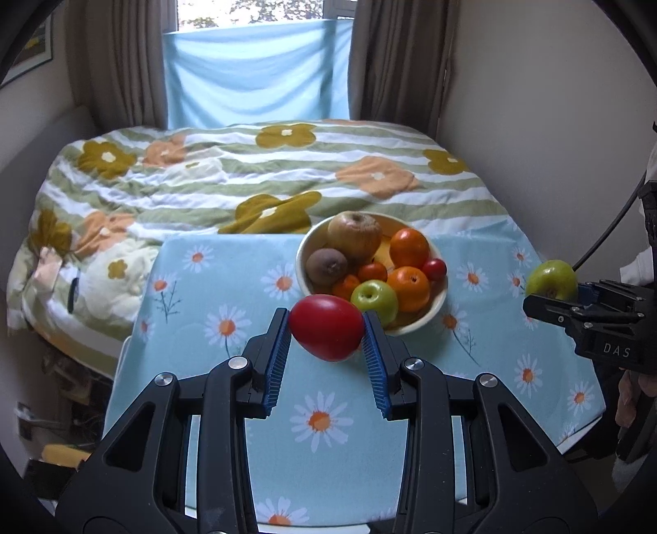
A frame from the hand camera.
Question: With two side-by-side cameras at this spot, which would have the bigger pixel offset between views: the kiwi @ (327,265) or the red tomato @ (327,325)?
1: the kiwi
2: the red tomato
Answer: 2

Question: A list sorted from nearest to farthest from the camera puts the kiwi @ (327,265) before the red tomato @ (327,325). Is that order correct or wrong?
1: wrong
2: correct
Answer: 1

